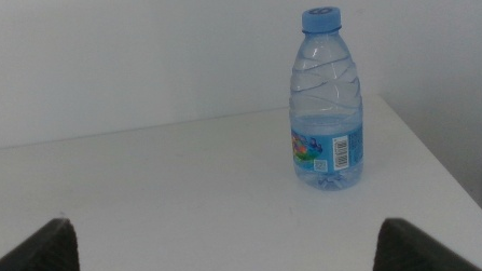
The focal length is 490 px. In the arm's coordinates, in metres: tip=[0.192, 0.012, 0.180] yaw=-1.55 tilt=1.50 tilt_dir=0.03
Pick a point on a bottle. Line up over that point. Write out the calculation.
Bottle: at (326, 105)
Spot straight below the gripper: below the image
Gap right in the image: about 0.087 m
Gap up in the image: about 0.292 m
Image right, in the arm's axes = (cos(yaw), sin(yaw)) = (cos(-1.55), sin(-1.55)) = (0.021, -1.000)
Image up, in the arm's axes = (-sin(yaw), cos(yaw)) = (1.000, 0.021)
Move = gap right * image right + gap up * image up = 0.087 * (0.021, -1.000) + 0.292 * (1.000, 0.021) = (0.294, -0.081) m
Target = tip + move = (0.192, 0.012) + (0.294, -0.081) = (0.486, -0.069) m
Length of the move = sqrt(0.294^2 + (-0.081)^2) = 0.305 m
Lined up before moving (within 0.02 m)? 0.305 >= 0.02, so no
